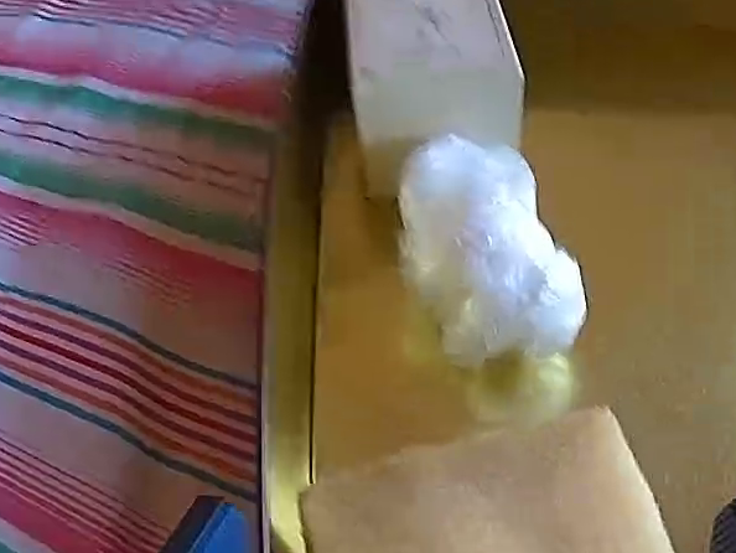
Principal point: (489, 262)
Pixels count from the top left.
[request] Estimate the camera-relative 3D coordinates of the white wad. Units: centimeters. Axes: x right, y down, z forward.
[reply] 0.3, -1.1, 19.9
